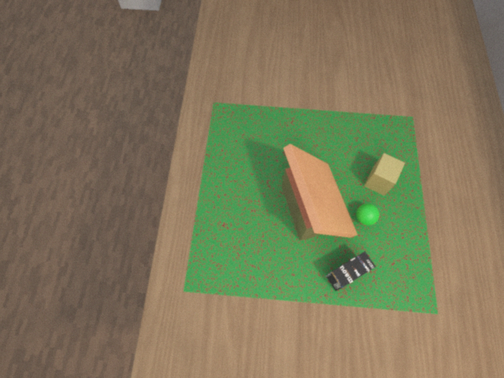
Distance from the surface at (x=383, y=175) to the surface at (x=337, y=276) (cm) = 21
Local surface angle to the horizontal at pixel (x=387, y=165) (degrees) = 0
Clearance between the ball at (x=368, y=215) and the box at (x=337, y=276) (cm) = 6
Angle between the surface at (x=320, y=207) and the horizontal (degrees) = 52
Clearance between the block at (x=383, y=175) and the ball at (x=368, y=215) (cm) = 4
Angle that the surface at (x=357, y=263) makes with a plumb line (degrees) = 90
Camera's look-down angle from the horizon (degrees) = 67
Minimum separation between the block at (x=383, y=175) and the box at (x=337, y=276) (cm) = 14
